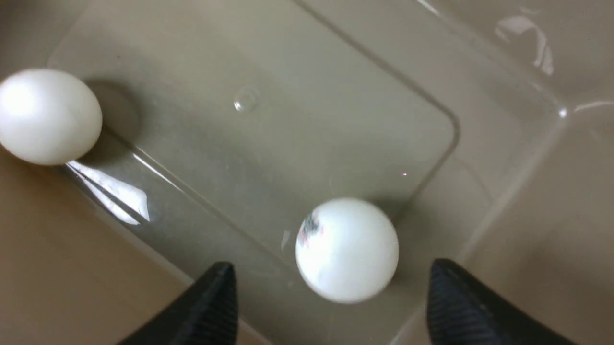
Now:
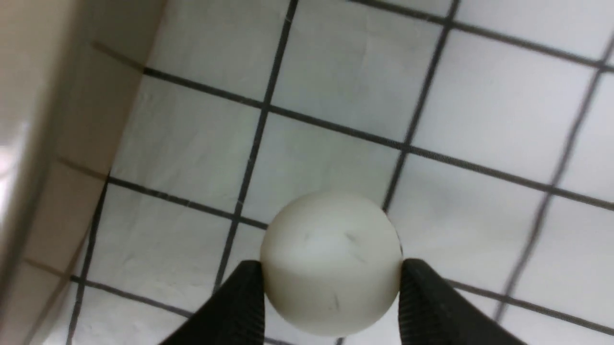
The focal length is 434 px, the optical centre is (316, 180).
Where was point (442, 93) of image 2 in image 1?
out of view
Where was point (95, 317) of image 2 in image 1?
out of view
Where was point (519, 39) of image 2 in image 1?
out of view
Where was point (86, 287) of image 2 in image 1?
out of view
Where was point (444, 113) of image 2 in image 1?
out of view
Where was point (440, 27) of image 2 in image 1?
out of view
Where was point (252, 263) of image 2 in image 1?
on the gripper
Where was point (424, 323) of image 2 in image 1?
on the gripper
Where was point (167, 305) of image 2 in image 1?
out of view
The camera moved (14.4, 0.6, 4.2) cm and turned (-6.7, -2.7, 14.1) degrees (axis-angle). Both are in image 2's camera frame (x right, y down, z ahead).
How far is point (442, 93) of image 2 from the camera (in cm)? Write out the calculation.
In image 1: out of view, so can't triangulate
Estimated depth ≈ 13.6 cm
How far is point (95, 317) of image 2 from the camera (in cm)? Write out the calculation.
In image 1: out of view, so can't triangulate
Estimated depth ≈ 15.7 cm
